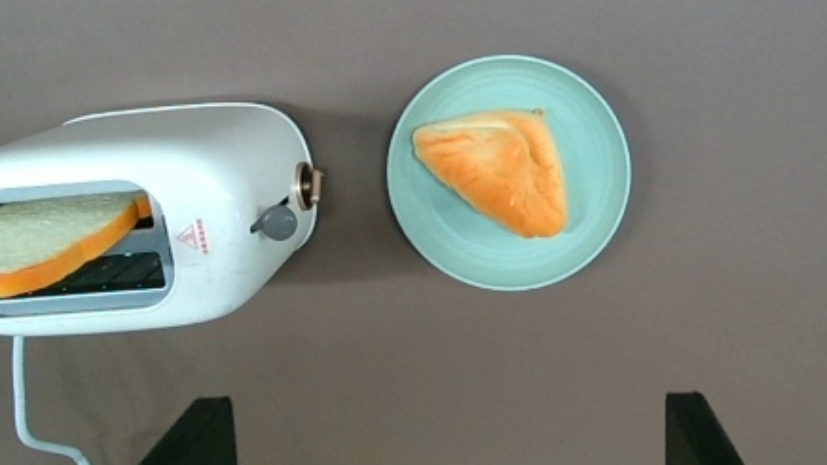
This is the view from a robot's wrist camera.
Prompt: left shift needed to align gripper with the toaster?
Response: yes

Prompt: would 10 centimetres of forward travel leave the gripper short of the toaster
Response: yes

